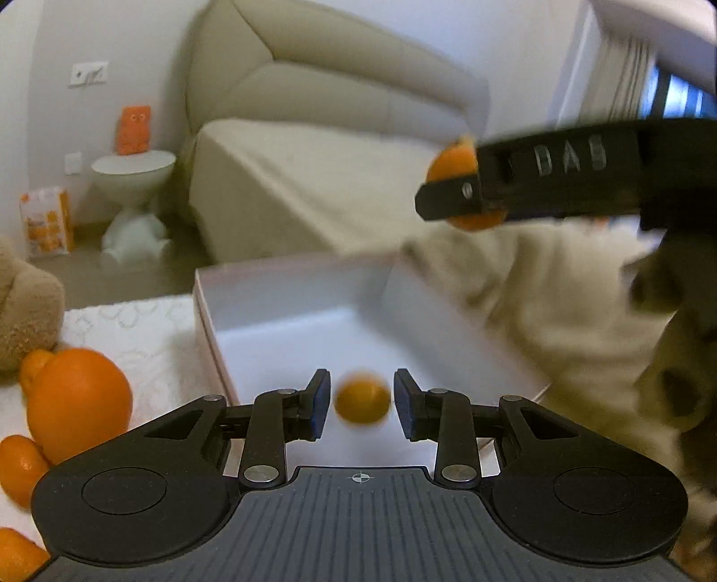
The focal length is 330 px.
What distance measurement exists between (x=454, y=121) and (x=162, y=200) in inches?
66.22

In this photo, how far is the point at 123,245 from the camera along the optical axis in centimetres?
105.7

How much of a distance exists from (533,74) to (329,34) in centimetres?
182.8

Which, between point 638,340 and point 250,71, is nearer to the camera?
point 638,340

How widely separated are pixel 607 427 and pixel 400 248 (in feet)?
0.86

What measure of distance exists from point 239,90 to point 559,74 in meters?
2.64

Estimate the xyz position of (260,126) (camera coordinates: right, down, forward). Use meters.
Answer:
(-0.358, -0.615, 1.076)

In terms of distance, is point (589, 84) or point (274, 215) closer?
point (274, 215)

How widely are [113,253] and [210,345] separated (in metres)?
1.21

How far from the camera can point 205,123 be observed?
3.463 feet

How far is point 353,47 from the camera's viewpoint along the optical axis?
3.923 feet

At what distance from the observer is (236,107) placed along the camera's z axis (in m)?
1.07

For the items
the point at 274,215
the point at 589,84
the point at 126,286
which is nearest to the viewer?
the point at 274,215

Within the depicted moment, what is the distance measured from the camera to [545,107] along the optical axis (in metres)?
2.16

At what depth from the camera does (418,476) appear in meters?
0.06

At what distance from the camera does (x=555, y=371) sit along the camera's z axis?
25.3 cm

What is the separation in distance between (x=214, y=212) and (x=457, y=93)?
1593 millimetres

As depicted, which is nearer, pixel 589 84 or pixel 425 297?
pixel 425 297

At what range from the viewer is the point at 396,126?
1.56 meters

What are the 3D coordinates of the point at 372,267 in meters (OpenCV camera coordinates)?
(0.013, -0.027, 0.327)

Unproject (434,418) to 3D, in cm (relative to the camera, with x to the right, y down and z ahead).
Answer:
(2.4, 3.9, 9.9)

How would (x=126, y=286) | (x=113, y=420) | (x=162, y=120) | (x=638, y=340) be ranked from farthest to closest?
(x=162, y=120) → (x=126, y=286) → (x=638, y=340) → (x=113, y=420)

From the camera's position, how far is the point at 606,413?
214 millimetres
